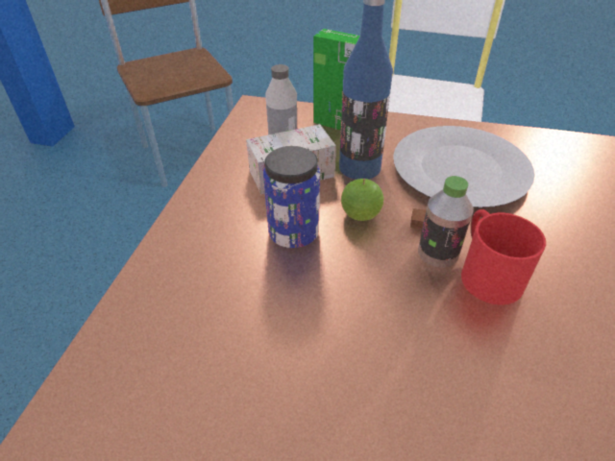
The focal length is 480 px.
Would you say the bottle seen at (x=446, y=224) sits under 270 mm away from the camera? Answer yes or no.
No
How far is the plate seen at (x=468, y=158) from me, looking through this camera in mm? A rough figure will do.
878
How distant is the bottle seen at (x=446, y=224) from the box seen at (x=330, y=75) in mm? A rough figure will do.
406
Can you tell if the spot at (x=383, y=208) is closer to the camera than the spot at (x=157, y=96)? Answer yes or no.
Yes
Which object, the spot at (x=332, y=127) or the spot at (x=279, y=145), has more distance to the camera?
spot at (x=332, y=127)
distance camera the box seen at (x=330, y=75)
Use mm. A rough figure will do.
892
